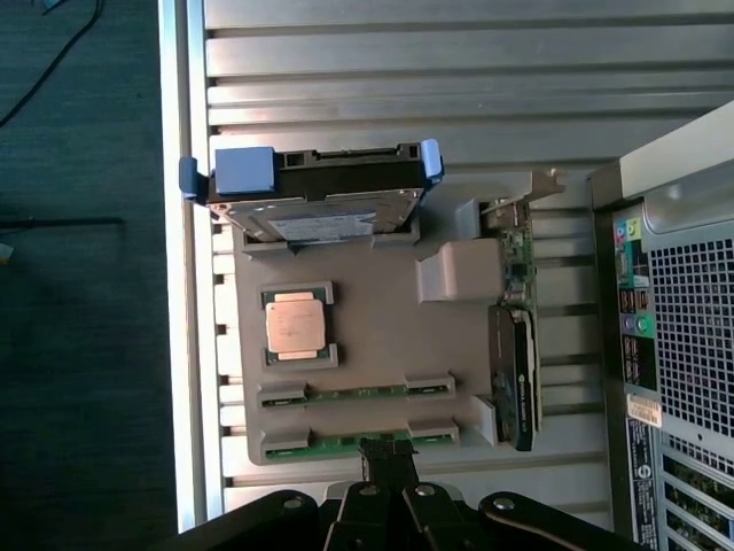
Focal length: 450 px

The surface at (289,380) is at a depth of 348 millimetres.
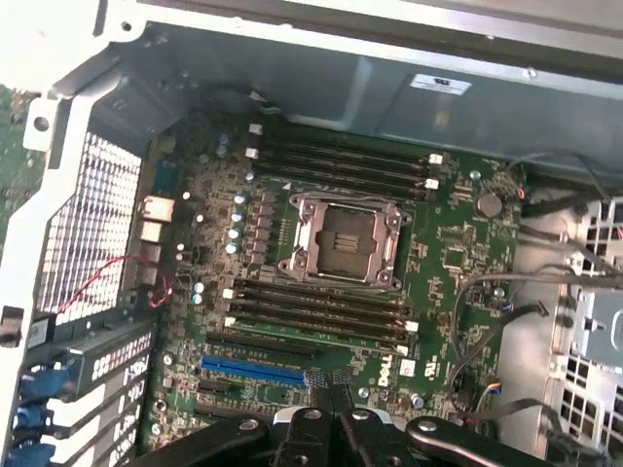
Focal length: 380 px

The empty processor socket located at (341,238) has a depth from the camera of 320 millimetres.
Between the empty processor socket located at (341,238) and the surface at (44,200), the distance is 208 millimetres.
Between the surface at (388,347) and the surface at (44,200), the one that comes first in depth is the surface at (44,200).
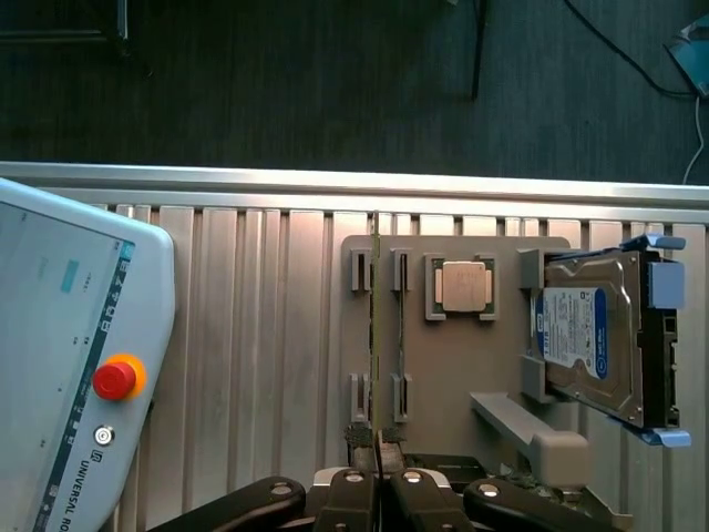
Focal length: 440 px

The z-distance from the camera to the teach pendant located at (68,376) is 358 millimetres.
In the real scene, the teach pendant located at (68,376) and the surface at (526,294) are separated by 401 millimetres, point to point.
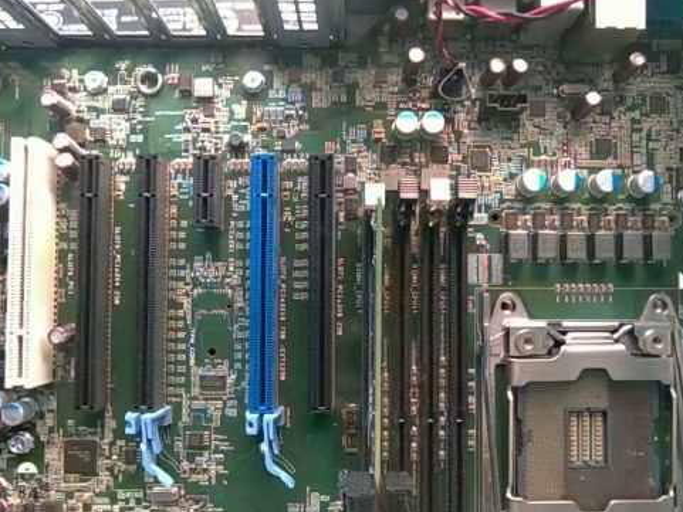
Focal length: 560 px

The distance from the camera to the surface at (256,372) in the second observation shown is 311 millimetres.
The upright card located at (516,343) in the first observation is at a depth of 280 millimetres.
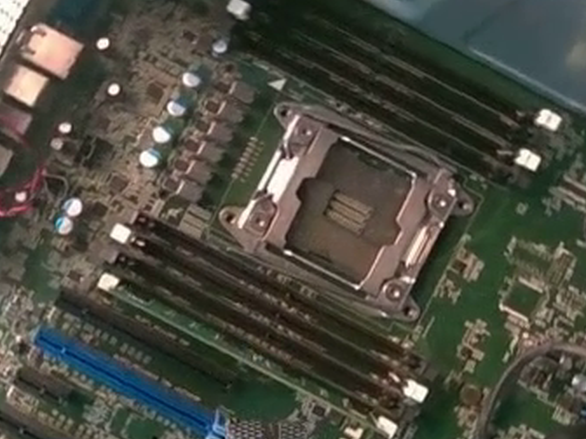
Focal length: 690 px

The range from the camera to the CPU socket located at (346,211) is 324 millimetres.
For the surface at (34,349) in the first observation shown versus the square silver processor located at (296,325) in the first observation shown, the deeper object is the surface at (34,349) in the first observation shown.
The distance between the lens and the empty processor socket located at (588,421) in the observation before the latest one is 197 millimetres.
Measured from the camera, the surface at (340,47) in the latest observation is 322 millimetres away.
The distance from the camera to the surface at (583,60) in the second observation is 177 millimetres.
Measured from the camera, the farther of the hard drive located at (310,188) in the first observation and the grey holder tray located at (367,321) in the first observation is the grey holder tray.
